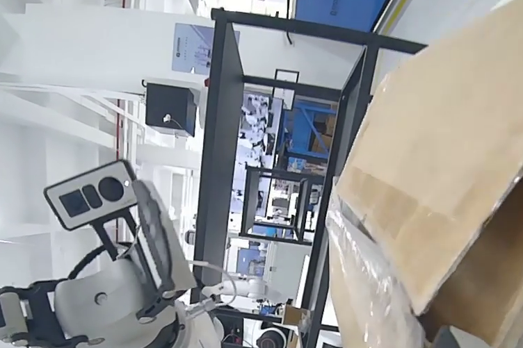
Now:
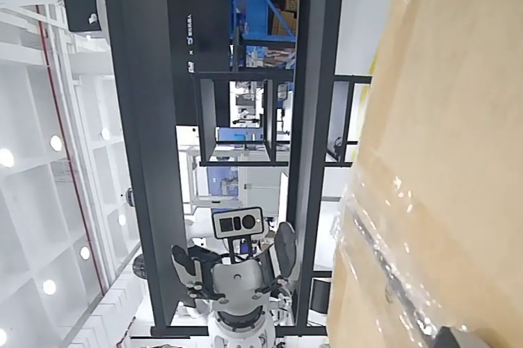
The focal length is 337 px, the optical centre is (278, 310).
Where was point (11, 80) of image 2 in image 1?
[84, 154]
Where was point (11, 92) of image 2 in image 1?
[81, 164]
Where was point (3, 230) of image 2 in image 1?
[41, 275]
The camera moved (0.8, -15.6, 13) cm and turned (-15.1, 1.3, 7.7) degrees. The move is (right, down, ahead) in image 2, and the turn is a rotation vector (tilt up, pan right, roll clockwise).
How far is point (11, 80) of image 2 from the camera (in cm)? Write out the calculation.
Match in image 1: (84, 154)
Lens distortion: too large to triangulate
Depth ≈ 386.9 cm
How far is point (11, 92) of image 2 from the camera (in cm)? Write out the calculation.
Match in image 1: (81, 164)
Lens distortion: too large to triangulate
Depth ≈ 389.5 cm
